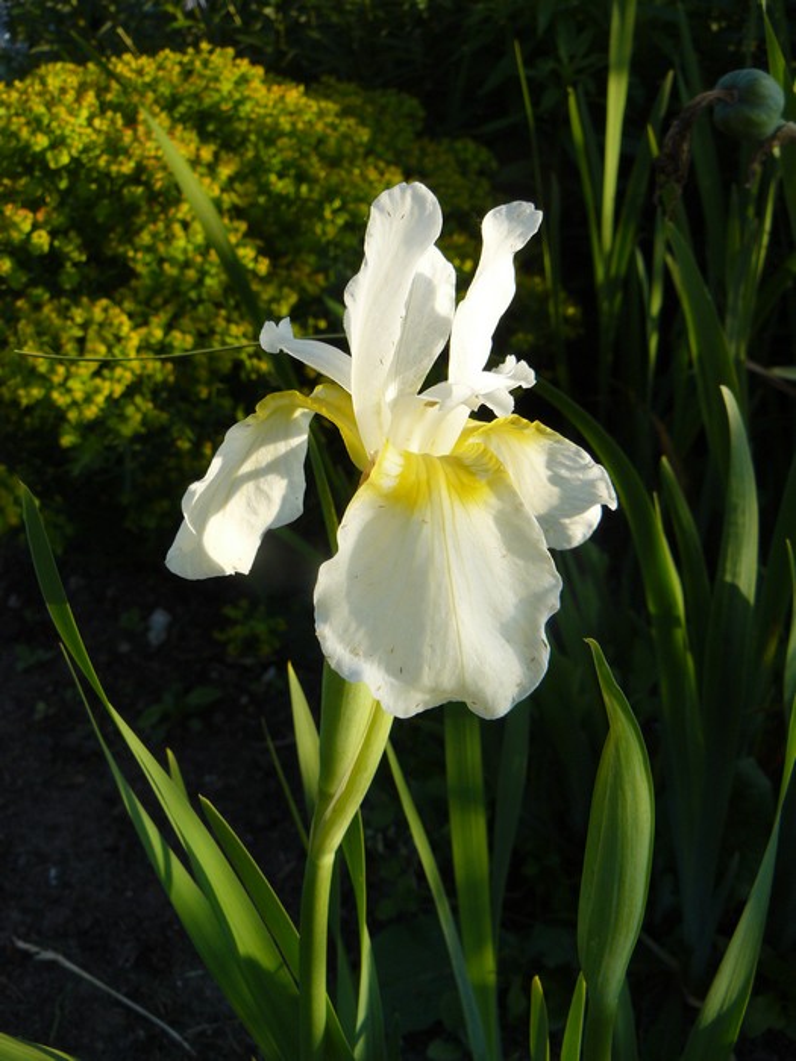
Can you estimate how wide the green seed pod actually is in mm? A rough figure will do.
19

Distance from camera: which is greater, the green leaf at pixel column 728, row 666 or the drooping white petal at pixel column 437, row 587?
green leaf

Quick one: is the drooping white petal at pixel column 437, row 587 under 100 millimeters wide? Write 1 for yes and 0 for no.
1

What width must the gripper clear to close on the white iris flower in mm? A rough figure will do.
105

